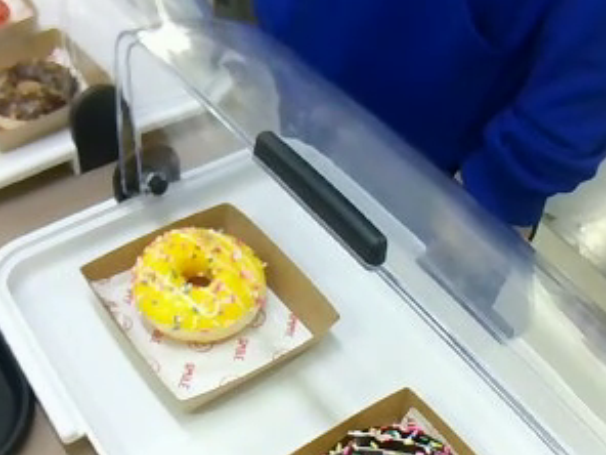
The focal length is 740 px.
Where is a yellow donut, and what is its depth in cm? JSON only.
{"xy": [199, 279], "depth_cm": 52.3}
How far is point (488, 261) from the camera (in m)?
0.350
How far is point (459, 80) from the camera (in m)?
0.576
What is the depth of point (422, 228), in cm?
35.6
